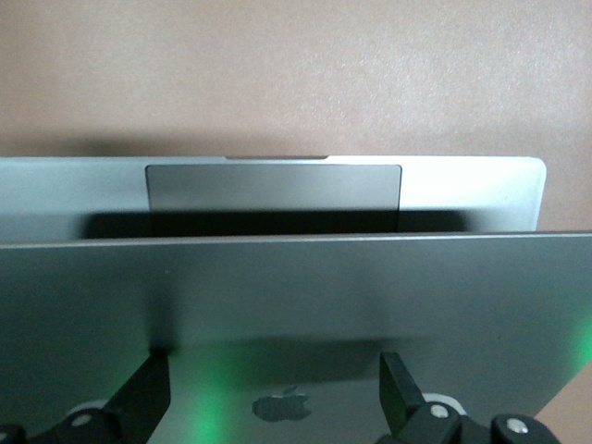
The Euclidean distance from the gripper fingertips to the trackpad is 8.9 centimetres.
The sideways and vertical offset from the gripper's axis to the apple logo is 0.3 centimetres to the right and 2.4 centimetres down.
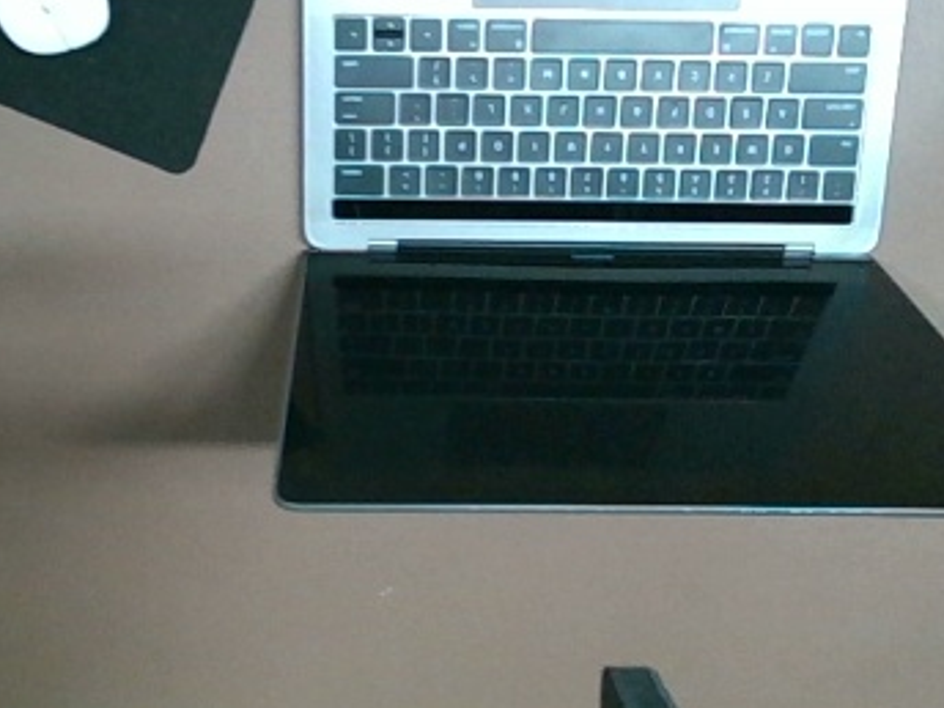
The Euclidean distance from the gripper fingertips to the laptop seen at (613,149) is 43.3 centimetres.
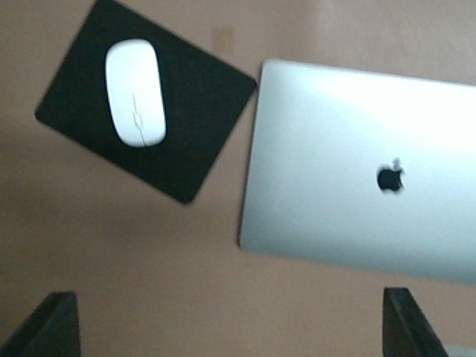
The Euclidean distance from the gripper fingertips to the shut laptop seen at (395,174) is 42.5 centimetres.
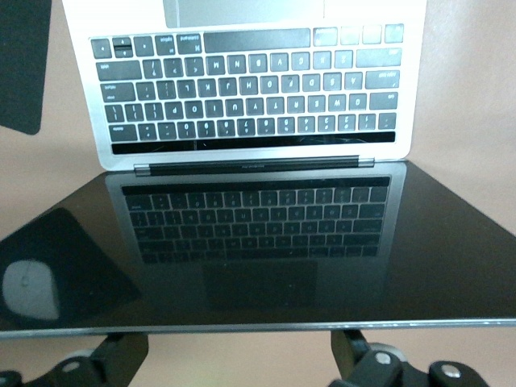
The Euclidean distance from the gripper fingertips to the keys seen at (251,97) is 19.6 centimetres.
